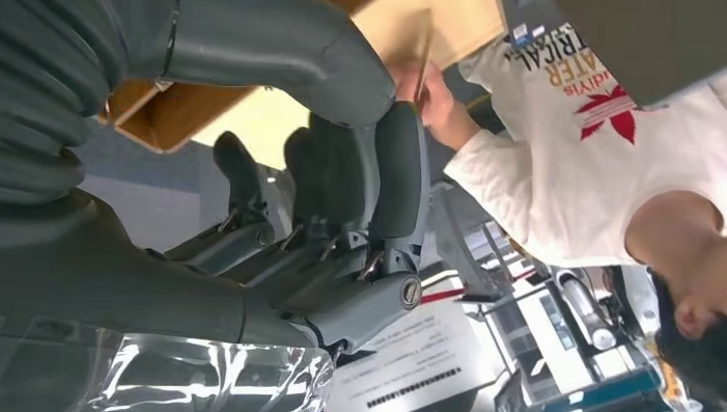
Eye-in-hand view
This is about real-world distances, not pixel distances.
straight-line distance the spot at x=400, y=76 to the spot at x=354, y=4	0.32 metres.
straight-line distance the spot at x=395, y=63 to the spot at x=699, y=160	0.48 metres.
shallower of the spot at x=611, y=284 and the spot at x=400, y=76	The spot at x=400, y=76.
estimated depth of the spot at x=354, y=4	0.22 metres.
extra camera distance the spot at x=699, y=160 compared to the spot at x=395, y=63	0.09 metres.
